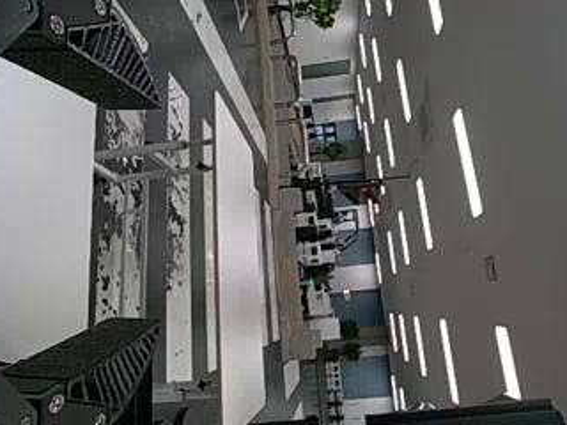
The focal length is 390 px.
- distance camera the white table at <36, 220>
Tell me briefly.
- About 0.51 meters from the camera.
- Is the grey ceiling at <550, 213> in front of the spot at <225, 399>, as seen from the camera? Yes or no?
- no
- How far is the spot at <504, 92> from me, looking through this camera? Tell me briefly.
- 3.29 meters, roughly.
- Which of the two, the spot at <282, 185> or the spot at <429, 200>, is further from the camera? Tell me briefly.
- The spot at <282, 185>.
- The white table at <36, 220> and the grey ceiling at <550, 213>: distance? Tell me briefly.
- About 3.22 meters.
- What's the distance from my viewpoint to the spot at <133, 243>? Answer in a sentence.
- Its depth is about 2.16 meters.
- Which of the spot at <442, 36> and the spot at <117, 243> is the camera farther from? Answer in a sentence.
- It's the spot at <442, 36>.
